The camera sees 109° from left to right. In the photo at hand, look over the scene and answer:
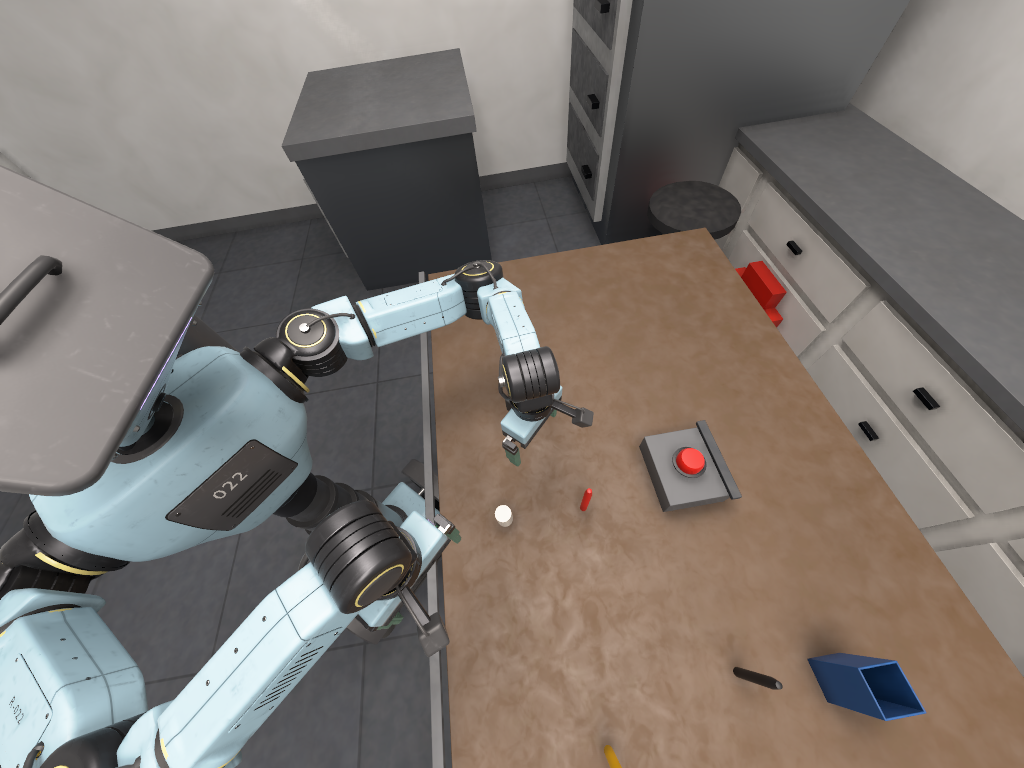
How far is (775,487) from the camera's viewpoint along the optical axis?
83.1 cm

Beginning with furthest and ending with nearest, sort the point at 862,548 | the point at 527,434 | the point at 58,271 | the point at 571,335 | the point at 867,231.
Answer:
the point at 867,231 → the point at 571,335 → the point at 862,548 → the point at 527,434 → the point at 58,271

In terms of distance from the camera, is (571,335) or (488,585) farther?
(571,335)

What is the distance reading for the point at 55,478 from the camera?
283mm

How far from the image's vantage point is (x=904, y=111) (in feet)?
6.32

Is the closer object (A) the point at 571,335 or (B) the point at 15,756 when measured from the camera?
(B) the point at 15,756

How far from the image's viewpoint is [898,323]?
134.1 cm

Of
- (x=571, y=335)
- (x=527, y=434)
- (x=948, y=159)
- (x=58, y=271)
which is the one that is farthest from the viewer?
(x=948, y=159)

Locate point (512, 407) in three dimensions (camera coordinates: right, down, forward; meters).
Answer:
(0.001, 0.036, 0.561)

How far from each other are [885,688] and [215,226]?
4058 millimetres

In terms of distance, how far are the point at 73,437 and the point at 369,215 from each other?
2.01 metres

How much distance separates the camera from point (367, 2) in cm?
198.4

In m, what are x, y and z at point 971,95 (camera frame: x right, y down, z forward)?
(2.078, -1.304, 1.665)

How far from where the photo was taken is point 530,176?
9.541 ft

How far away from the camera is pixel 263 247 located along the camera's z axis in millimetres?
2783

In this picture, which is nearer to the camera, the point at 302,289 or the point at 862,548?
the point at 862,548

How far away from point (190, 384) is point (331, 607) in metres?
0.42

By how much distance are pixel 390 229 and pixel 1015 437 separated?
8.602 feet

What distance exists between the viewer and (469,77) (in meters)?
2.32

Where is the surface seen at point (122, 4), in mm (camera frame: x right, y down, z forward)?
(-1967, -1916, 1860)

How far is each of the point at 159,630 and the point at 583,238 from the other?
2971 mm

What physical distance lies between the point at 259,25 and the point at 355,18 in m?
0.51

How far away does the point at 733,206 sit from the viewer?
1.80 m
